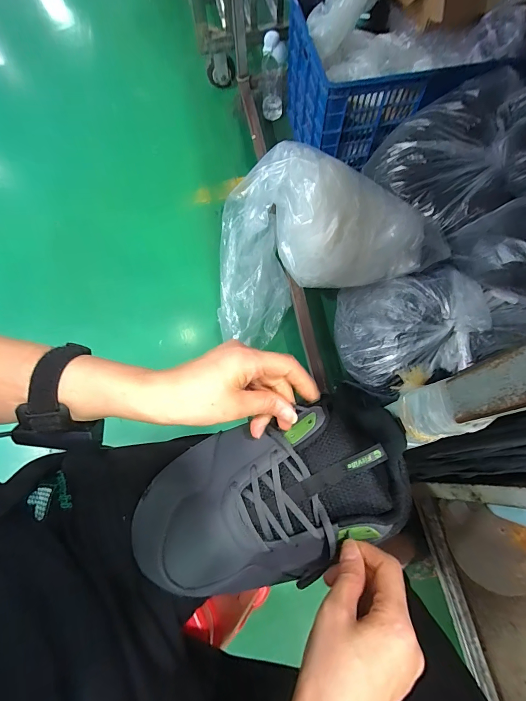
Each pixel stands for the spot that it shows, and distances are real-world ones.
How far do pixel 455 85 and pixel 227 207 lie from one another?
66.9cm

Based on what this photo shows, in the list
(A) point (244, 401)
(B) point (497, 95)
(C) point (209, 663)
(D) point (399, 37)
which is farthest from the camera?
(D) point (399, 37)

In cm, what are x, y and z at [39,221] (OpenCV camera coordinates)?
(-113.6, -65.4, 174.1)

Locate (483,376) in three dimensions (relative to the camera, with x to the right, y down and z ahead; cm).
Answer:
(12.8, 1.5, 19.9)

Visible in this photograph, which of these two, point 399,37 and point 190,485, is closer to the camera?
point 190,485

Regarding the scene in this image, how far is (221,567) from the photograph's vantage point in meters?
0.30

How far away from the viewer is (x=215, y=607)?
1.516 feet

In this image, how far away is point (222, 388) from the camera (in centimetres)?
26.1

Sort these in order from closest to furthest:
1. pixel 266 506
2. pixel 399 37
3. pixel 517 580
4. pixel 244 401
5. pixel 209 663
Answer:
pixel 244 401 < pixel 266 506 < pixel 209 663 < pixel 517 580 < pixel 399 37

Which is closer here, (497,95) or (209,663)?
(209,663)

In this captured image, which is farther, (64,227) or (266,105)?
(64,227)

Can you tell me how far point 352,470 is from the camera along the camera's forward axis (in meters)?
0.30

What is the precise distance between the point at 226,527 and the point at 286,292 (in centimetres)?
64.0

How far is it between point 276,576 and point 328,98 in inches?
38.97

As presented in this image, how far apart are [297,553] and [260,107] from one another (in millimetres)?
1443

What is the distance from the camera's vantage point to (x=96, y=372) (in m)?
0.27

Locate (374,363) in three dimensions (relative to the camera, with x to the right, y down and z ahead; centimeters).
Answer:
(25.2, 3.0, 77.7)

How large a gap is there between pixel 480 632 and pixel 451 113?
1113 millimetres

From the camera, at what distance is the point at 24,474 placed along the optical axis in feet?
1.16

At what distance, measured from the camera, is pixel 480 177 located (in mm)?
835

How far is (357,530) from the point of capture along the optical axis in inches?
11.18

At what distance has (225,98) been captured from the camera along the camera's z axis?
1.33 meters

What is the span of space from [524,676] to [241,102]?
171.2 centimetres
